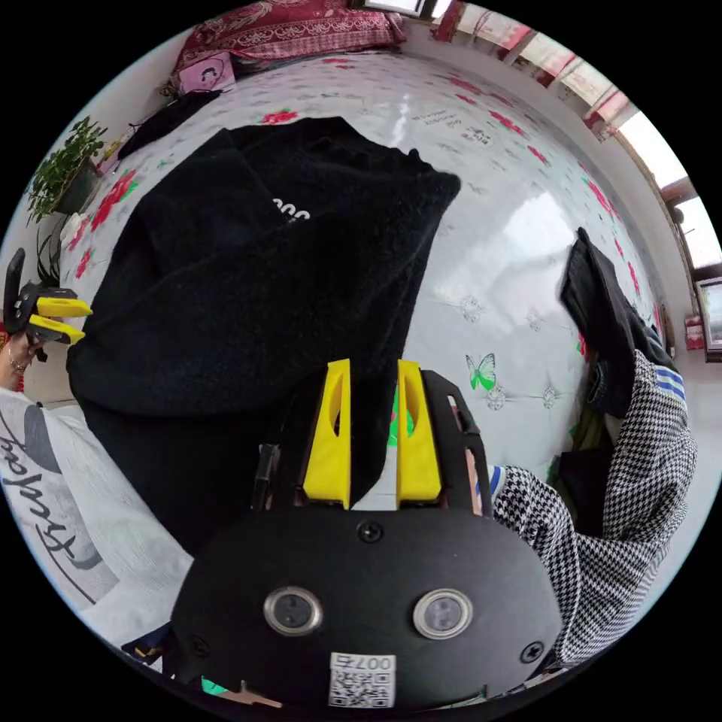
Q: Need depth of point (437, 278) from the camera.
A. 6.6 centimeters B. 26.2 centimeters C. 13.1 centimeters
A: B
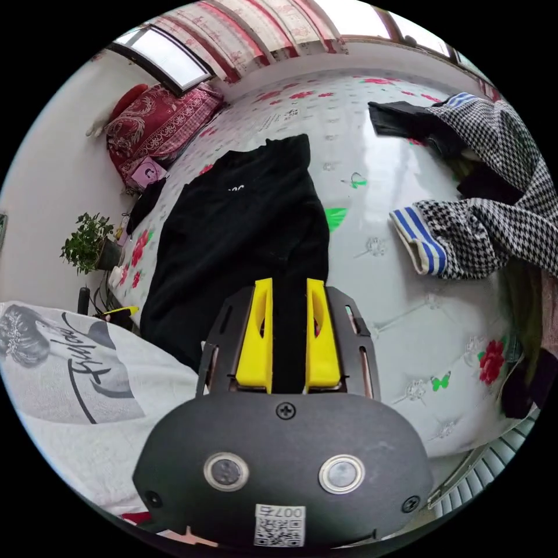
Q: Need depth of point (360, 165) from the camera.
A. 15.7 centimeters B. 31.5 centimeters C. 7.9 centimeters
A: B
